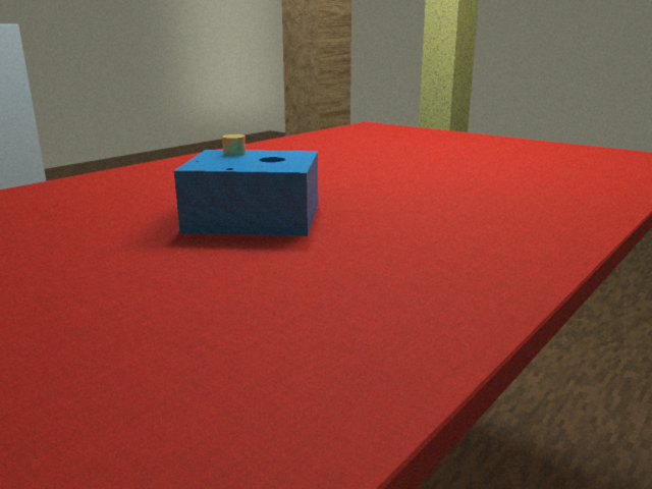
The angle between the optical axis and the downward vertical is 70 degrees.
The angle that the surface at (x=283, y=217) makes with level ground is 90 degrees.
